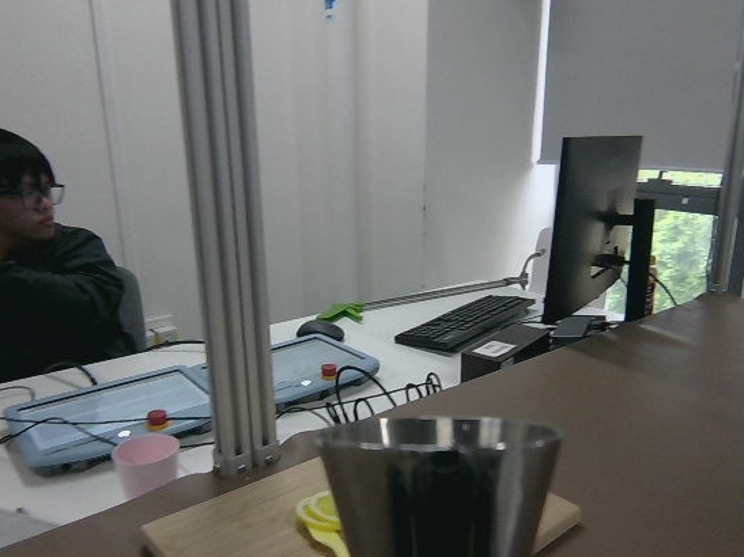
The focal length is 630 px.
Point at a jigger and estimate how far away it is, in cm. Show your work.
Location: (441, 495)
Opposite edges: (343, 532), (535, 532)
Apparent span = 535 - 343 = 192 px
Real span ≈ 3.8 cm
Depth = focal length × real span / apparent span = 630 × 3.8 / 192 = 12.5 cm
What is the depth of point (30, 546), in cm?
55.7
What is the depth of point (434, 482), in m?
0.115
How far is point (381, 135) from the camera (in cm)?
259.4
